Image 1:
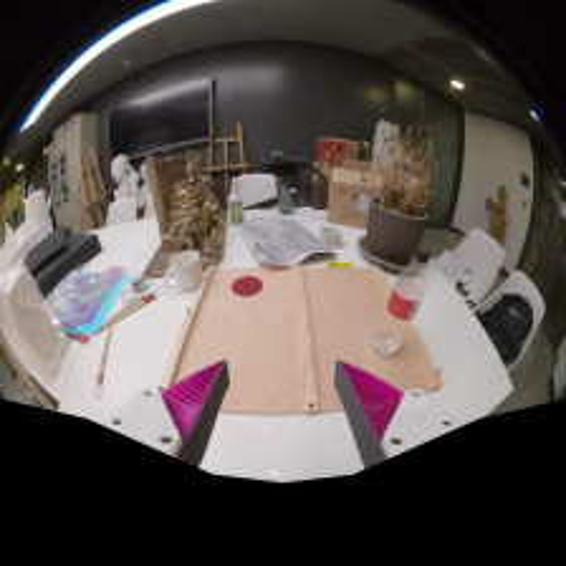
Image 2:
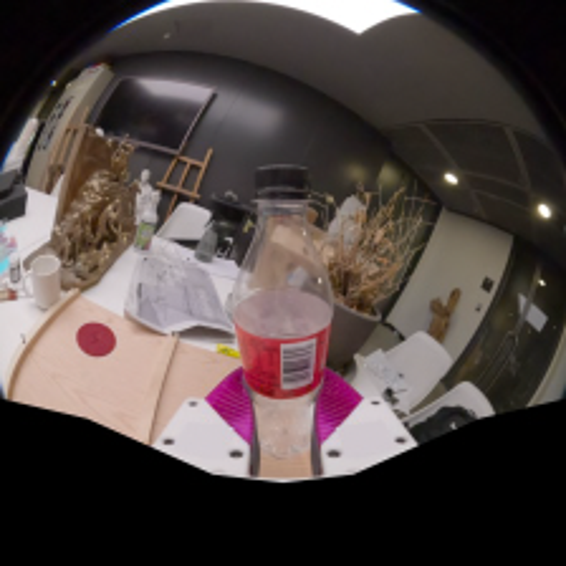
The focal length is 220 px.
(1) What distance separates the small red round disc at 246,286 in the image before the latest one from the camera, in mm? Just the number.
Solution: 611
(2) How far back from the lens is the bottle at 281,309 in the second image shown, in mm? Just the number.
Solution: 85
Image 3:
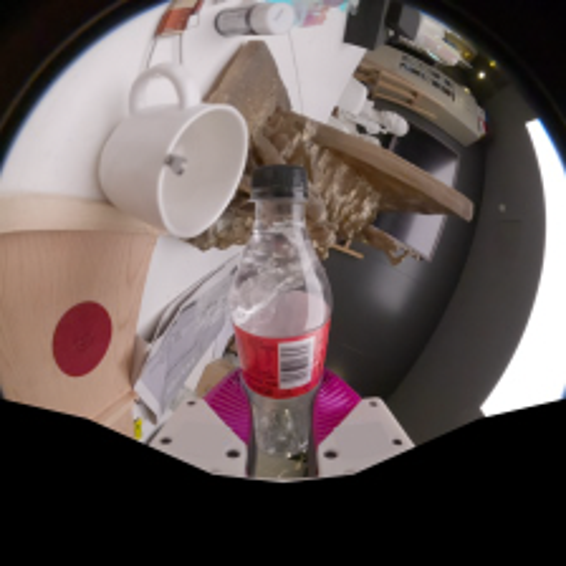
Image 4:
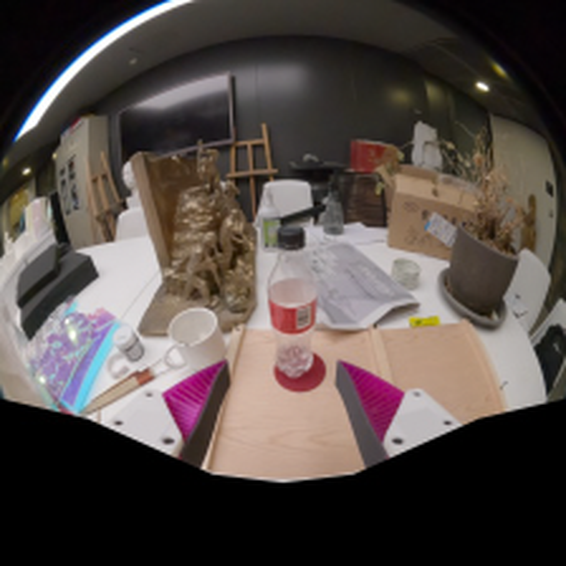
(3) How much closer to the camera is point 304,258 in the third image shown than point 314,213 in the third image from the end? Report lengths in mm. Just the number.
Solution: 1917
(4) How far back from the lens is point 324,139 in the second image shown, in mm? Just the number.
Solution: 2166
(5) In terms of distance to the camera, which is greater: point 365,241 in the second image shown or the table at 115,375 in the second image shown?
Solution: point 365,241 in the second image shown
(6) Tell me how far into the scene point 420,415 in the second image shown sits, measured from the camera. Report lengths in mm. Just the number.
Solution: 766
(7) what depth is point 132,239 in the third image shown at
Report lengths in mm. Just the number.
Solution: 176
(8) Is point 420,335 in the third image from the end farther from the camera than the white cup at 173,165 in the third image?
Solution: yes
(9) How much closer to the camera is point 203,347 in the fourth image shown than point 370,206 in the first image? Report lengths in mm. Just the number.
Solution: 361
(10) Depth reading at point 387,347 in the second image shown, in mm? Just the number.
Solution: 2841
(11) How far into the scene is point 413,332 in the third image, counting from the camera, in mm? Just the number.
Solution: 2254
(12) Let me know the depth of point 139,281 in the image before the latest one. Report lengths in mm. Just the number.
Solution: 213
